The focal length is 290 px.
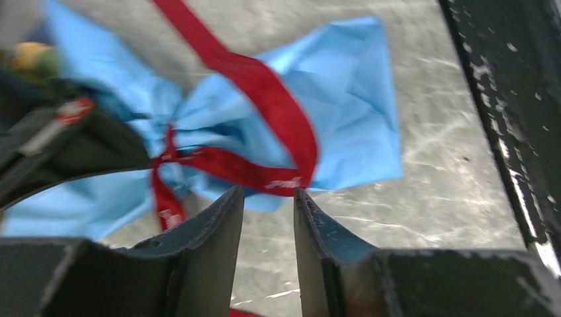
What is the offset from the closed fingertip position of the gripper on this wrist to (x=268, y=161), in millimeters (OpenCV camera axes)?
(-3, -17, 68)

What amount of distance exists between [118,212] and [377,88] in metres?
0.240

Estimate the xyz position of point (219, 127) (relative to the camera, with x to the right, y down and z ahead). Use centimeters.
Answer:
(-4.7, -2.6, 22.3)

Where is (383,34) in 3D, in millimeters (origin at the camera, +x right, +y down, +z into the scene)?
(65, -79, 179)

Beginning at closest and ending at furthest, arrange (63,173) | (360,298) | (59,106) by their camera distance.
(360,298), (59,106), (63,173)

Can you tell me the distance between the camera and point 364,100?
0.702 feet

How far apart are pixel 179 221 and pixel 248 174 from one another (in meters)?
0.090

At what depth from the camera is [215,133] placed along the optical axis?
0.224 metres

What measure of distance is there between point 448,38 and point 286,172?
16.5 cm

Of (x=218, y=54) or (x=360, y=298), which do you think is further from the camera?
(x=218, y=54)

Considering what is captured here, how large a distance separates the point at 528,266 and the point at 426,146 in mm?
218

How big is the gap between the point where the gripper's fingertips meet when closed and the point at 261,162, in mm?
71

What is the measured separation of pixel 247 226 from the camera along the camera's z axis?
0.269 m

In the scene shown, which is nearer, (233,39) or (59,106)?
(59,106)

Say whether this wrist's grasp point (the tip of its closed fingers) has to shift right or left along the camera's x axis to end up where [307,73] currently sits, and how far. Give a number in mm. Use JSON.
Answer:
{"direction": "right", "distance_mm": 27}

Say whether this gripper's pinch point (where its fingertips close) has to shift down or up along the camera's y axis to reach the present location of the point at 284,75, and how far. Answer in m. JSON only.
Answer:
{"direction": "up", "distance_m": 0.078}

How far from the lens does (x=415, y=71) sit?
228mm

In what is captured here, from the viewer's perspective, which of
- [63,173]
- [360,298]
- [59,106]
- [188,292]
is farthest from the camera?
[63,173]

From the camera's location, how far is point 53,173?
0.684 feet

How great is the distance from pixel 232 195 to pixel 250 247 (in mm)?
161

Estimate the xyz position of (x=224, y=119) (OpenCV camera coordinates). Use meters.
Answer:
(-0.041, -0.030, 0.212)

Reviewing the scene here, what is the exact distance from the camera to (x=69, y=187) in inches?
9.93

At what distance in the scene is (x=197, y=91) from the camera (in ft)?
0.753

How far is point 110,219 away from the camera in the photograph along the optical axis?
0.251 metres

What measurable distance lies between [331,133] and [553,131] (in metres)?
0.164

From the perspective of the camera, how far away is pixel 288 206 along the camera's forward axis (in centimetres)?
25.9

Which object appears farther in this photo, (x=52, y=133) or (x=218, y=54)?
(x=218, y=54)
